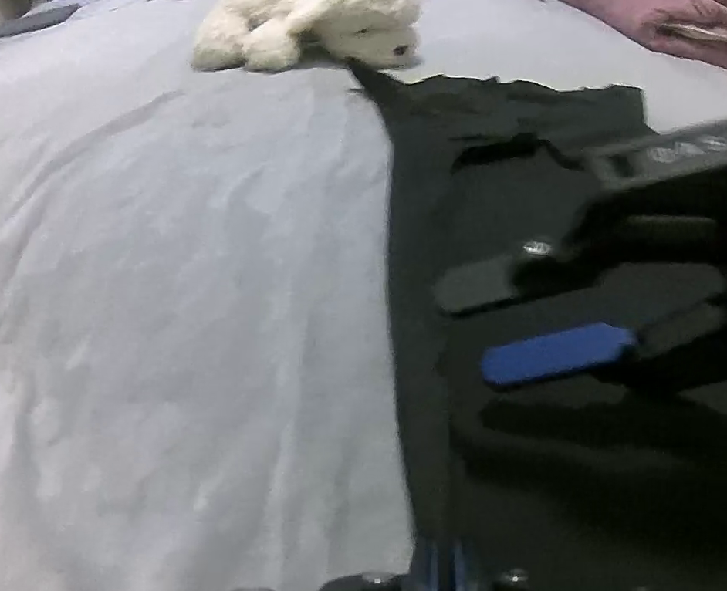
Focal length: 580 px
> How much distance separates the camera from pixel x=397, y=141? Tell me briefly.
In this image, the depth of pixel x=397, y=141 is roughly 17.6 in.
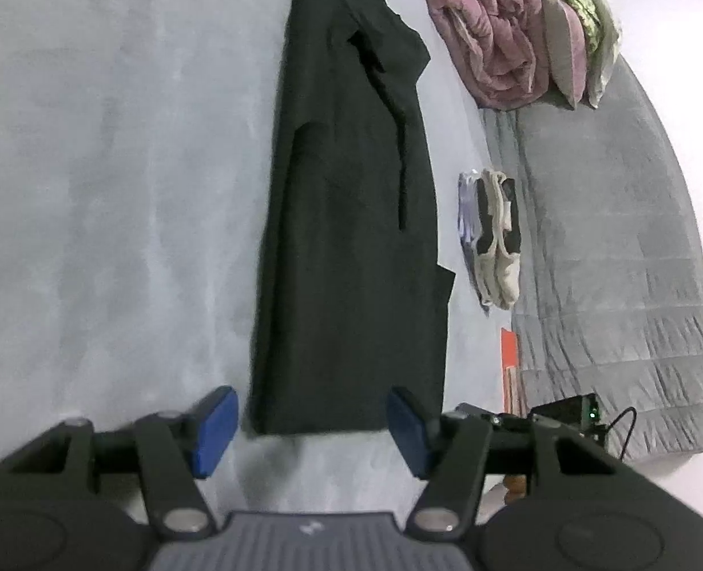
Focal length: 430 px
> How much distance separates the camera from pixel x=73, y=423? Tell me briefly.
In this image, the depth of pixel x=73, y=423 is roughly 3.3 in.
